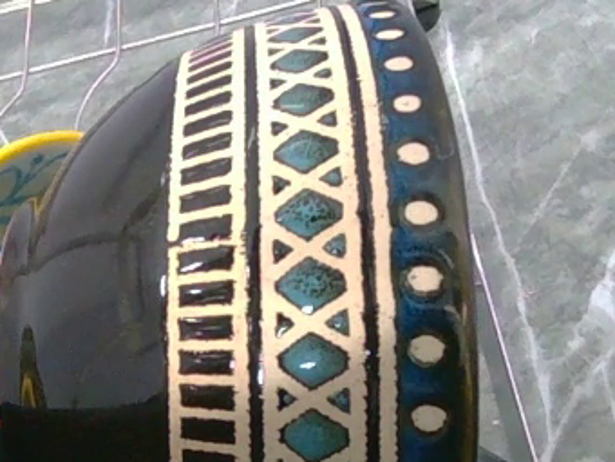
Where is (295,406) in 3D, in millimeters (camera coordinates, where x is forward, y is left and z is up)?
(80, 1, -18)

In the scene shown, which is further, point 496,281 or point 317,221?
point 496,281

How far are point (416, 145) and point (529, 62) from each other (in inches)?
9.87

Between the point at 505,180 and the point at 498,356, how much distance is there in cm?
6.9

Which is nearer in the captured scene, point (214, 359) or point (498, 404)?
point (214, 359)

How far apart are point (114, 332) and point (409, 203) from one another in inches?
1.45

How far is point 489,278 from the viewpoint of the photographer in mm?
277

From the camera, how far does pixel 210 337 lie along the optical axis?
3.31 inches

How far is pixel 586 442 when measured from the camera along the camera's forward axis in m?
0.243

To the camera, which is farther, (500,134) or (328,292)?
(500,134)

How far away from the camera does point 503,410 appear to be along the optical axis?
0.252m

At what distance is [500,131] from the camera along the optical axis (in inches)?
12.07

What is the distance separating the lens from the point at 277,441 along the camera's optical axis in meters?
0.081

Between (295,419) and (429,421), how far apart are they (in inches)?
0.54

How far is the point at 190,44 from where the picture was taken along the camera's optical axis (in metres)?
0.358

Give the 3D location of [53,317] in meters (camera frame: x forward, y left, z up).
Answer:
(0.095, 0.032, -0.011)

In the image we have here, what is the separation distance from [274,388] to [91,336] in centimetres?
2.5

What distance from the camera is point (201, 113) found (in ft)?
0.326

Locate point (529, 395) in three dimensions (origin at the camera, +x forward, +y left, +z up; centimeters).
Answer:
(25.3, -7.1, -5.3)

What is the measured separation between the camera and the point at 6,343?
101 millimetres

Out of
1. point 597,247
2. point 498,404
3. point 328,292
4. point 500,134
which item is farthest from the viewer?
point 500,134

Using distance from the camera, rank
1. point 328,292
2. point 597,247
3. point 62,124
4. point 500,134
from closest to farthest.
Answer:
1. point 328,292
2. point 597,247
3. point 500,134
4. point 62,124
